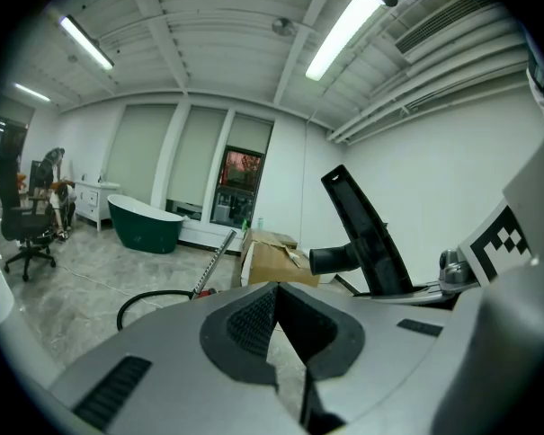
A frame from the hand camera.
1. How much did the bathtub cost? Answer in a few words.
Can't tell from the photo.
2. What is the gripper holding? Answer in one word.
Nothing
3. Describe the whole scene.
This is a wide fisheye view of a room with white walls, a grey floor and bright ceiling lights, with grey and black gripper parts in the foreground. A dark green tub with a white inside stands near tall windows with blinds, and a cardboard box sits on the floor nearby. On the left there are a white cabinet and a black office chair.
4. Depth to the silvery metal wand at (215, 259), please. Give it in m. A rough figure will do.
0.6 m
